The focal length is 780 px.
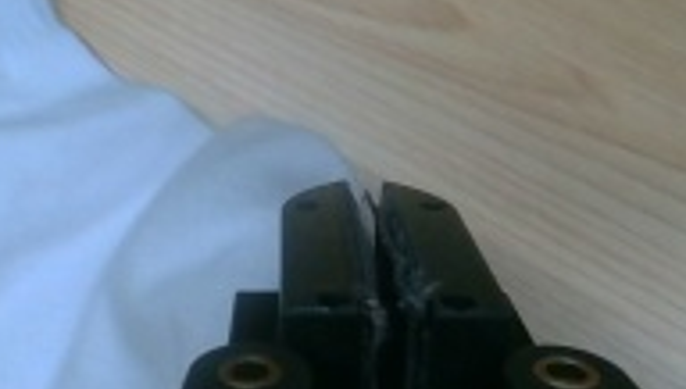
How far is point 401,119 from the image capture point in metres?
0.19

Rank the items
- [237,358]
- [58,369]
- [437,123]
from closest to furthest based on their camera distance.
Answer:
1. [237,358]
2. [58,369]
3. [437,123]

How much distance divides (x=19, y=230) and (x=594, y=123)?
0.451 ft

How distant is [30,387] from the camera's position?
6.38 inches

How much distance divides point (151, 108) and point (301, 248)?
4.34 inches

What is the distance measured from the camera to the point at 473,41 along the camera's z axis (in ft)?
0.65

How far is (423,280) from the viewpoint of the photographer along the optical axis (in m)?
0.08

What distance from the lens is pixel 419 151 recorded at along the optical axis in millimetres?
185

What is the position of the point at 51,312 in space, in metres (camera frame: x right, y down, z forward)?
(-0.065, 0.026, 0.169)

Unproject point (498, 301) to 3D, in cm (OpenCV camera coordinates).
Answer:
(1.6, 1.1, 8.0)

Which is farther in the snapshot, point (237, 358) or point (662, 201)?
point (662, 201)

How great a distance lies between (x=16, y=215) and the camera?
178 mm

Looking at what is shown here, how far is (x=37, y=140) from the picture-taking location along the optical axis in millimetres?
186

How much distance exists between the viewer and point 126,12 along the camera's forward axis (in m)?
0.20

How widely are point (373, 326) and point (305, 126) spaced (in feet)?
0.36

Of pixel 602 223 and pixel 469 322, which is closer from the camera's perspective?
pixel 469 322

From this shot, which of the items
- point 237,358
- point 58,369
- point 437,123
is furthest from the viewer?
point 437,123

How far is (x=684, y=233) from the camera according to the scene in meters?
0.18

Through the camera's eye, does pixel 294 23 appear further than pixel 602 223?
Yes

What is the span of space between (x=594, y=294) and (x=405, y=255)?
0.09m

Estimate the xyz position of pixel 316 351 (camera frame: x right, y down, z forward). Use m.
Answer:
(-0.003, 0.016, 0.078)

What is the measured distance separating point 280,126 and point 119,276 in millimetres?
50

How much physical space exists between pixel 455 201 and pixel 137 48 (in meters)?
0.09
